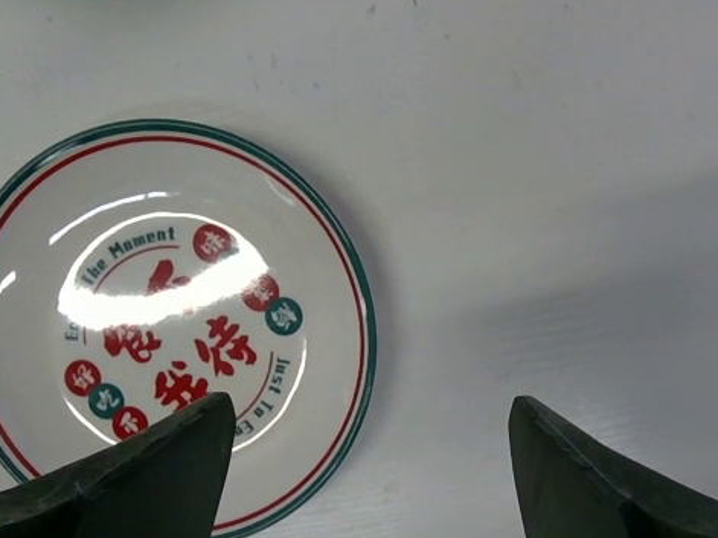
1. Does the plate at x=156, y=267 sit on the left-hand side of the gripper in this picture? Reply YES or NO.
YES
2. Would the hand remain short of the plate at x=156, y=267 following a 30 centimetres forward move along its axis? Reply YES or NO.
NO
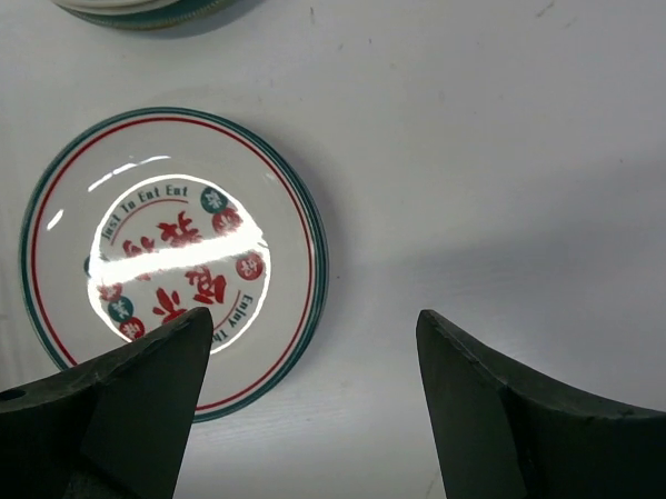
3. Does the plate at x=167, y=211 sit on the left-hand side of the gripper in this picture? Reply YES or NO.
YES
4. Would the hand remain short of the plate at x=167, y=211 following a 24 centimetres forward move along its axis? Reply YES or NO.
NO
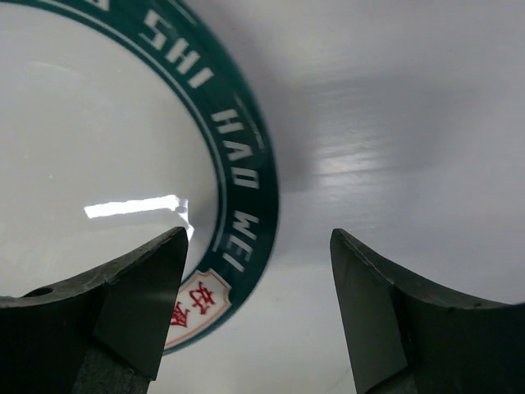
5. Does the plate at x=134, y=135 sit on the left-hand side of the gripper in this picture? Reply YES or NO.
YES
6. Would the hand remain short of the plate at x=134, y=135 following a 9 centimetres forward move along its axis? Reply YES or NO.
NO
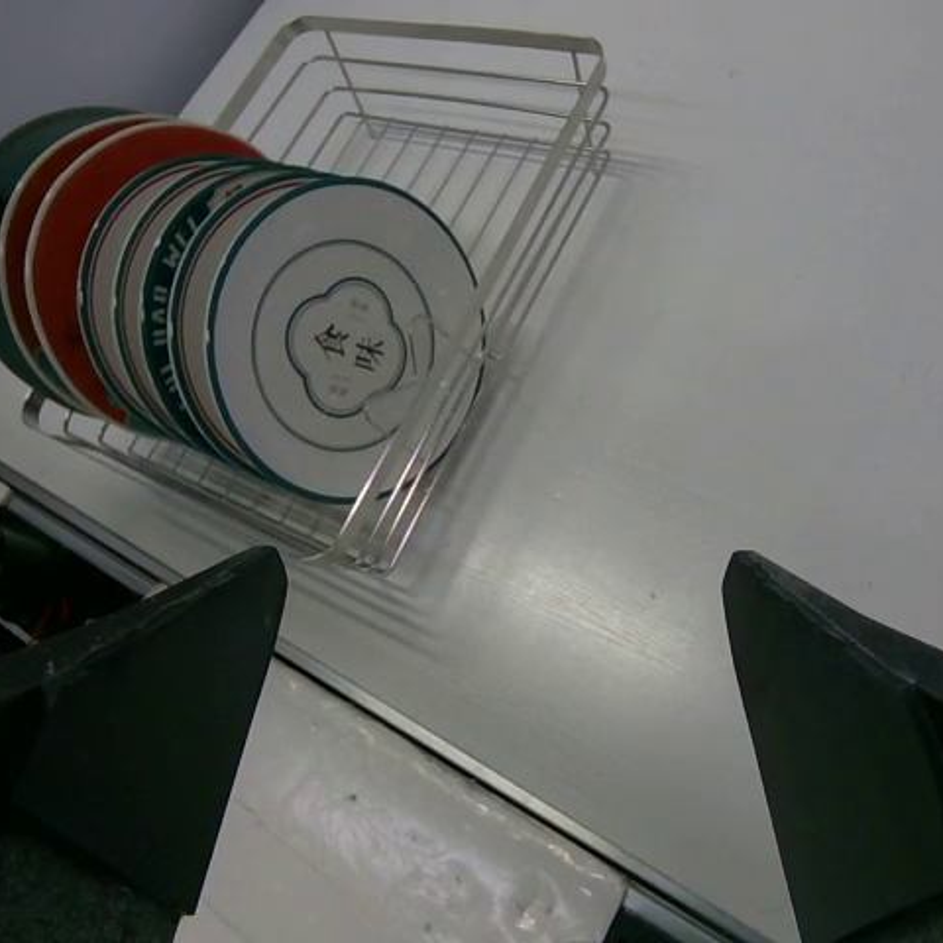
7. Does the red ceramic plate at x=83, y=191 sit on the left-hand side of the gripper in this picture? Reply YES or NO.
YES
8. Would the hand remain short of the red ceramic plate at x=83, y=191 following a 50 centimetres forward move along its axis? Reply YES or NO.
NO
